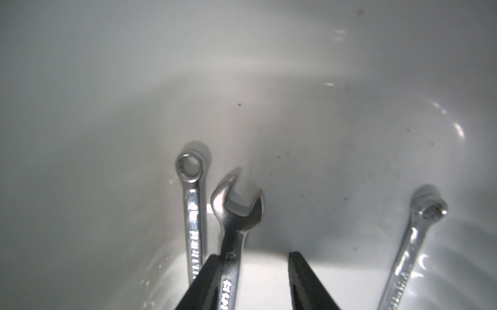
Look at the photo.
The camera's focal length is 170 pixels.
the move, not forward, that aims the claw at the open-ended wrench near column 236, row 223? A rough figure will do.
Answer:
Move 8 mm left and 20 mm up to align with the open-ended wrench near column 236, row 223.
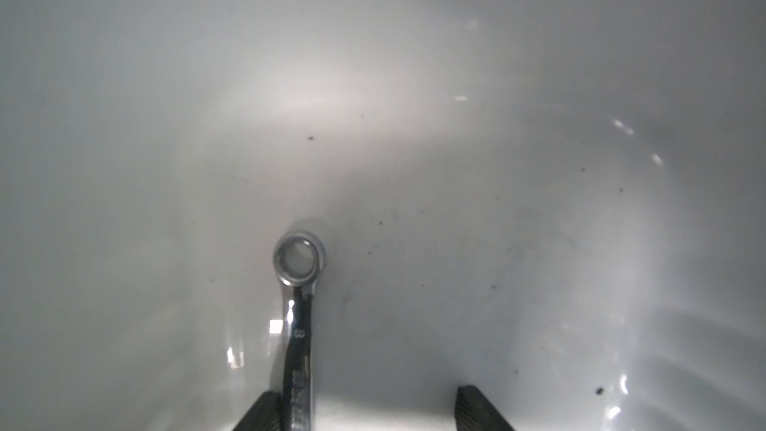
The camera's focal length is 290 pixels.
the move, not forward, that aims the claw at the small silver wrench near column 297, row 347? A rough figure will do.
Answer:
Move 20 mm left and 18 mm up to align with the small silver wrench near column 297, row 347.
